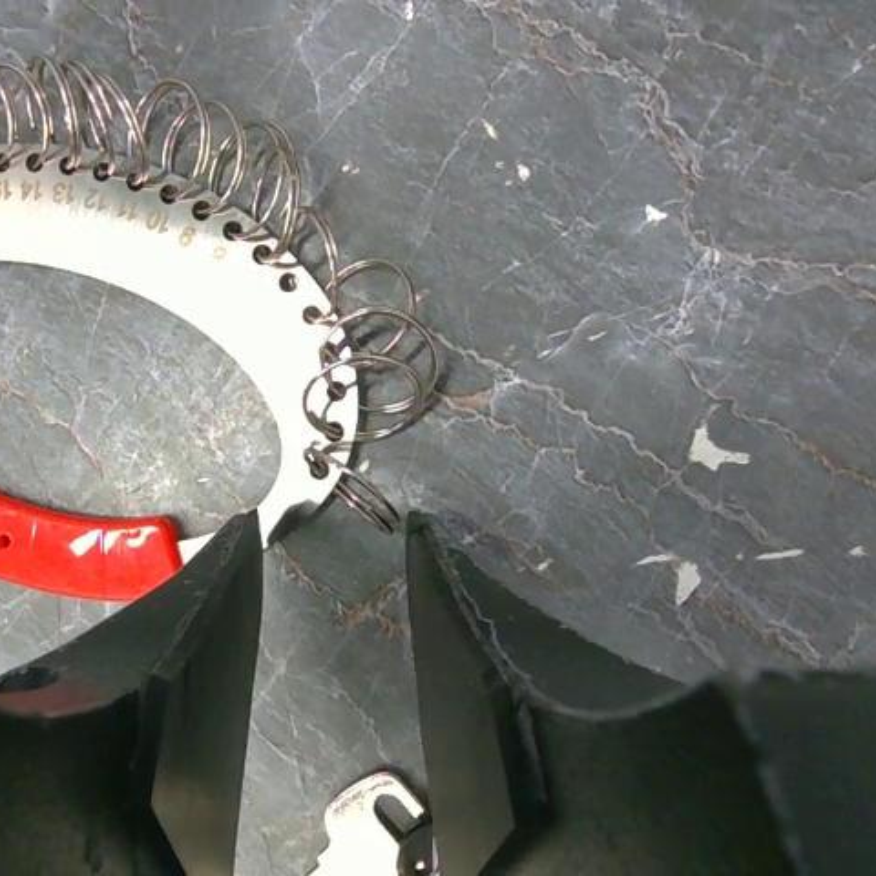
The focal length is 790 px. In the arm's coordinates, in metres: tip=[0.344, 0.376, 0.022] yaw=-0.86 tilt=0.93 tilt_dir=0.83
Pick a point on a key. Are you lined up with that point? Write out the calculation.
Key: at (364, 831)
Where the gripper would land if lowered vertically: (342, 524)
Error right in the picture ≈ 0.004 m
Error up in the picture ≈ -0.063 m
Picture right, in the arm's axes = (cos(yaw), sin(yaw)) = (cos(-0.86), sin(-0.86)) = (0.652, -0.758)
Picture up, in the arm's axes = (-sin(yaw), cos(yaw)) = (0.758, 0.652)
Move = error right × picture right + error up × picture up = 0.004 × (0.652, -0.758) + (-0.063) × (0.758, 0.652) = (-0.045, -0.044) m
New position = tip + move = (0.344, 0.376) + (-0.045, -0.044) = (0.299, 0.332) m
Distance to move = √((-0.045)² + (-0.044)²) = 0.063 m
Lined up (within 0.02 m)? 0.063 ≥ 0.02, so no
